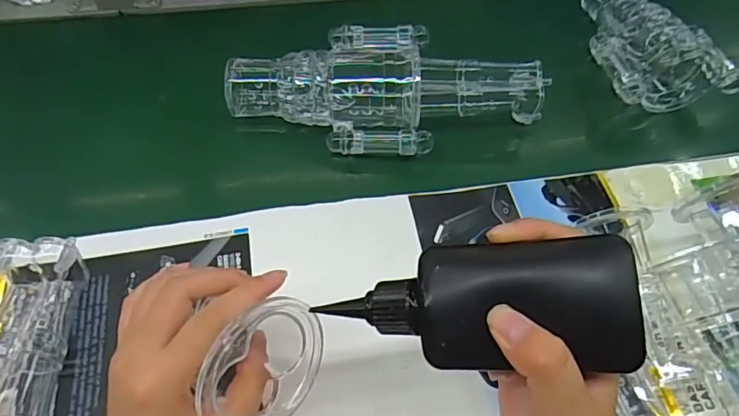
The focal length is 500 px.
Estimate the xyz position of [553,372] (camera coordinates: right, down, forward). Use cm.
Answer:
(7.0, 6.3, 19.1)

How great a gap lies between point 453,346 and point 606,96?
45.3cm

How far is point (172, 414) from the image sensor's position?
237mm

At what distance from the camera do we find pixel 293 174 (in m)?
0.975

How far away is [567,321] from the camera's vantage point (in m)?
0.200

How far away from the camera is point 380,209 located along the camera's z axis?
43.3 cm

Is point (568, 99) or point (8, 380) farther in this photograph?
point (568, 99)

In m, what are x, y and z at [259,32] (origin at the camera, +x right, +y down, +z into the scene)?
(-0.172, -0.275, 0.785)

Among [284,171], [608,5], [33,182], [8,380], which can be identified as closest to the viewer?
[8,380]

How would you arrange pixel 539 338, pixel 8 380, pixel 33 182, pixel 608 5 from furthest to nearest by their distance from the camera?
pixel 33 182 > pixel 608 5 > pixel 8 380 > pixel 539 338

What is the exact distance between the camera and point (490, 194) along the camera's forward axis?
1.473ft

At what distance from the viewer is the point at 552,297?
0.665 feet

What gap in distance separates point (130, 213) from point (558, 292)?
2.755ft

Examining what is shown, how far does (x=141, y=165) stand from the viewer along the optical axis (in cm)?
85.8

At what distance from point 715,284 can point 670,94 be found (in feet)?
0.805

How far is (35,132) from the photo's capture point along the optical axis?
725 millimetres

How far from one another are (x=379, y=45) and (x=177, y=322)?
0.338 metres

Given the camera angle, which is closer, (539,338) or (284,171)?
(539,338)

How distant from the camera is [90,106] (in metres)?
0.764

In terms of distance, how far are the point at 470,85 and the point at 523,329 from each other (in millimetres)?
343

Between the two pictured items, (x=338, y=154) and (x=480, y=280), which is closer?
(x=480, y=280)

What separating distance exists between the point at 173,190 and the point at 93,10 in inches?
15.45

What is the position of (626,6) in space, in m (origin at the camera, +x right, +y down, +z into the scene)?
(0.282, -0.221, 0.549)
